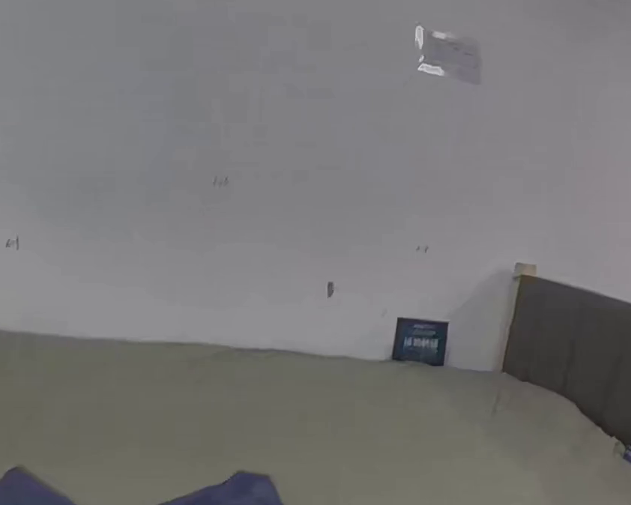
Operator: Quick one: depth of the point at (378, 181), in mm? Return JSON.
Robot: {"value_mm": 1266}
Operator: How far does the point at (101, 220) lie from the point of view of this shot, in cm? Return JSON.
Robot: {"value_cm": 112.9}
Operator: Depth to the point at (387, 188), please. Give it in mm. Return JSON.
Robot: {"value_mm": 1271}
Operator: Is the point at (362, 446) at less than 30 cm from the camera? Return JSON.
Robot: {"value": false}
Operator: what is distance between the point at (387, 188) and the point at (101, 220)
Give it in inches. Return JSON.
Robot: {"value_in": 32.9}
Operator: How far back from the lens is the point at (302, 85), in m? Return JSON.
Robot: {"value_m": 1.215}
